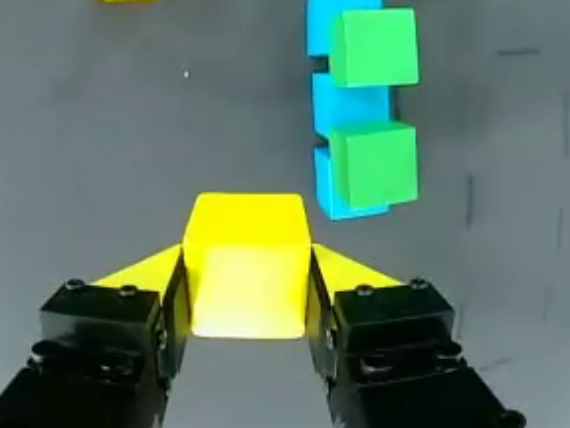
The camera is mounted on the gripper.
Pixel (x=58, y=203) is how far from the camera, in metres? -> Close to 0.213 m.
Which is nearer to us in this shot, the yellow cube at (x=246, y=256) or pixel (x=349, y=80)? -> Closer: the yellow cube at (x=246, y=256)
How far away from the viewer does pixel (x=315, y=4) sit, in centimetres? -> Roughly 17.4 cm from the viewpoint.
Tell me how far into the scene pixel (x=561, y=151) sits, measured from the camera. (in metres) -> That's 0.239 m.
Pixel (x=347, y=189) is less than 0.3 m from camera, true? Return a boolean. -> true
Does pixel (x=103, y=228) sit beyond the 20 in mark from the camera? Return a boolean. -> false
